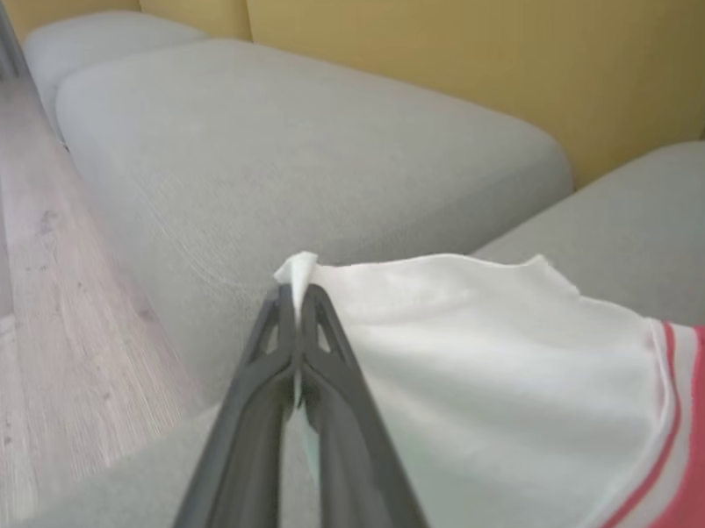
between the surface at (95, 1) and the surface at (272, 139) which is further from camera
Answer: the surface at (95, 1)
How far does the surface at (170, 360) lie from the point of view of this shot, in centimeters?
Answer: around 73.0 cm
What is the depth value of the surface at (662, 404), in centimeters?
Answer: around 21.4 cm
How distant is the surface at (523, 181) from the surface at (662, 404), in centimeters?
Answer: around 39.3 cm
